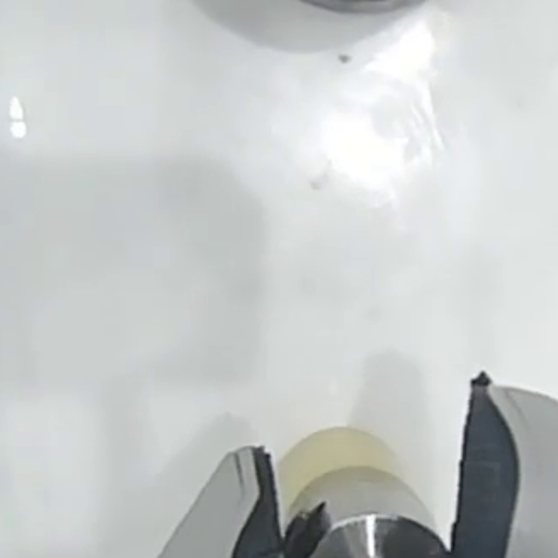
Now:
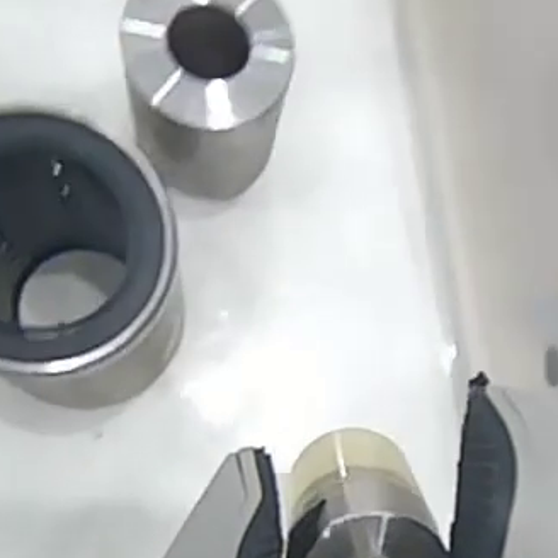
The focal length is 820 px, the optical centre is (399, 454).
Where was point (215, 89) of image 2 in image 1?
out of view
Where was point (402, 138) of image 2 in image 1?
out of view
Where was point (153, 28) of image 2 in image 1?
out of view
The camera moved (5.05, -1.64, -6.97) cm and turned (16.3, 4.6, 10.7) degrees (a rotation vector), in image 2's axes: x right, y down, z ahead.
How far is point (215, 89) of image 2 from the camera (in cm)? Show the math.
In image 1: out of view, so can't triangulate
Depth by eye ~ 17.5 cm
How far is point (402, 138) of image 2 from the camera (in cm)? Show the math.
In image 1: out of view, so can't triangulate
Depth by eye ~ 23.7 cm
